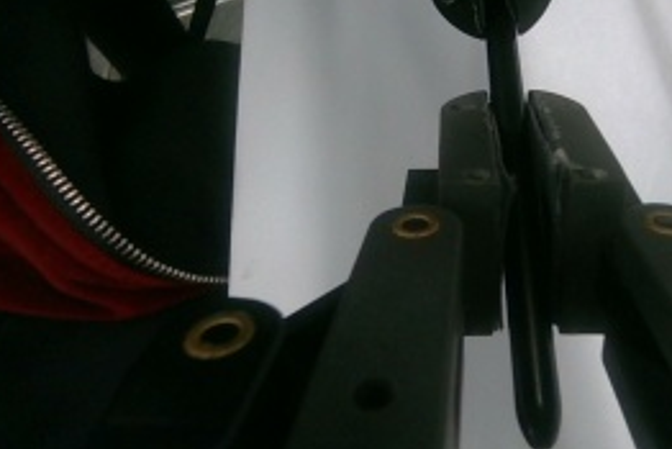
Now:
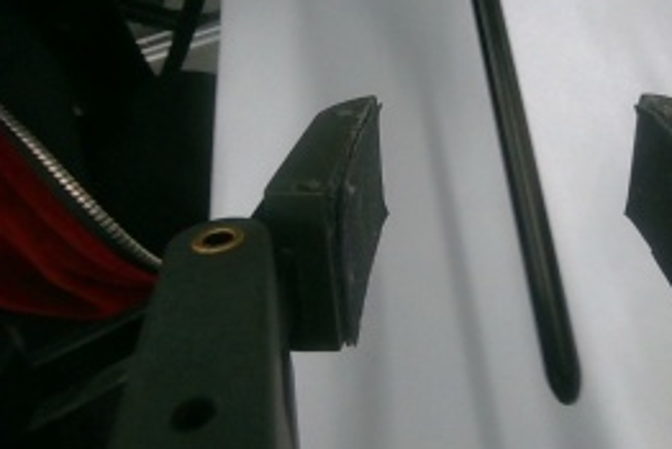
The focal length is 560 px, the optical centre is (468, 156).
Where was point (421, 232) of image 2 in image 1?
hidden
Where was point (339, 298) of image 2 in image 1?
on the gripper
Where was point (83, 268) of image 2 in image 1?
[88, 276]
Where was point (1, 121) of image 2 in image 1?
out of view
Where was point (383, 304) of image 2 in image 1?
hidden
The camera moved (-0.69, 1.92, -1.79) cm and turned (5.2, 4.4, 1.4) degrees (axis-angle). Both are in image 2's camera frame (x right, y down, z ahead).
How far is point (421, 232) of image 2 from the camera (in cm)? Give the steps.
In image 1: hidden, so can't triangulate
Estimated depth ≈ 19.0 cm
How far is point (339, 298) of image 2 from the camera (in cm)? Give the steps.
In image 1: it moves with the camera, so can't triangulate
Estimated depth ≈ 8.0 cm
